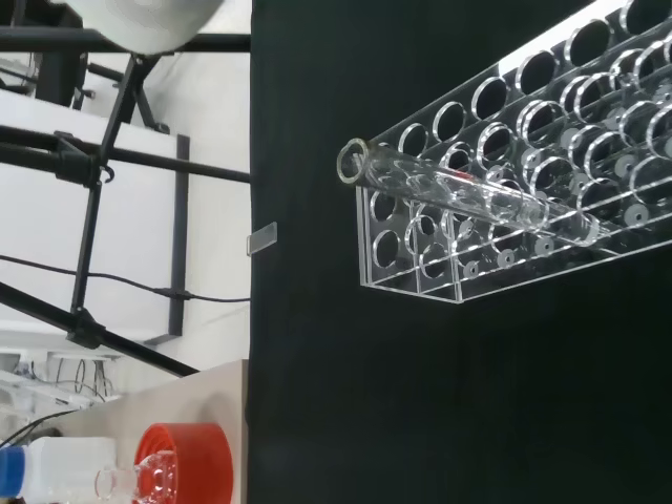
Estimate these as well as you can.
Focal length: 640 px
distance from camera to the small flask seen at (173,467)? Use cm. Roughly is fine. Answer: Around 52 cm.
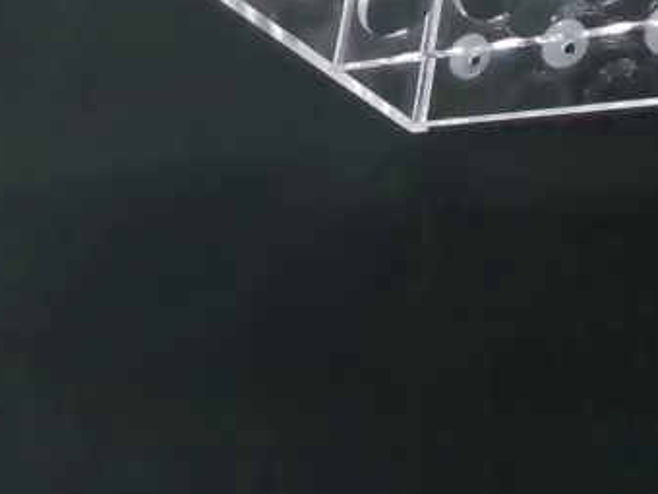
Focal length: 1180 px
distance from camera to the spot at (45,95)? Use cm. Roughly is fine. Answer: Around 36 cm.
